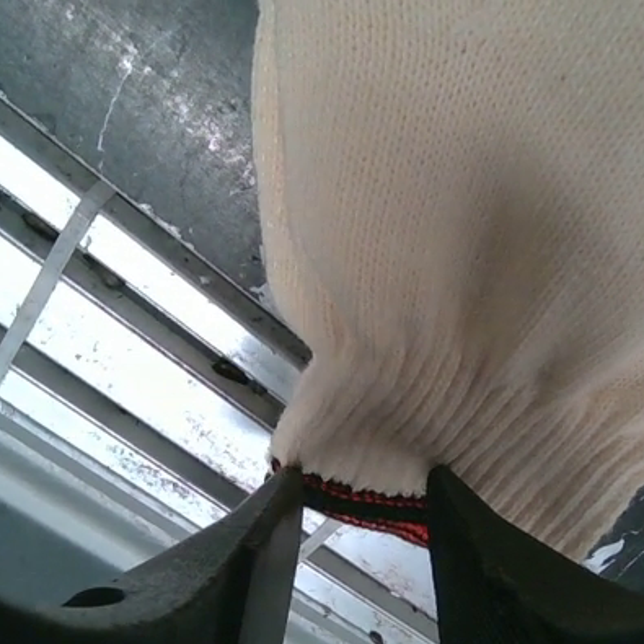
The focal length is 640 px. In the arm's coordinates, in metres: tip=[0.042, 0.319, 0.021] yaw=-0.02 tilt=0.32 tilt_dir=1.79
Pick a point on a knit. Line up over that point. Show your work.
Knit: at (579, 235)
Where the gripper would land: (365, 480)
Offset right in the picture ~ 0.037 m
Offset up in the picture ~ 0.062 m
Picture right, in the arm's axes = (cos(yaw), sin(yaw)) = (cos(-0.02), sin(-0.02)) = (1.000, -0.020)
Picture up, in the arm's axes = (-sin(yaw), cos(yaw)) = (0.020, 1.000)
Move = offset right * picture right + offset up * picture up = 0.037 * (1.000, -0.020) + 0.062 * (0.020, 1.000) = (0.038, 0.061) m
Target = tip + move = (0.042, 0.319) + (0.038, 0.061) = (0.080, 0.380) m
Distance to move = sqrt(0.038**2 + 0.061**2) = 0.072 m
Lined up before moving (within 0.02 m)? 0.072 >= 0.02, so no
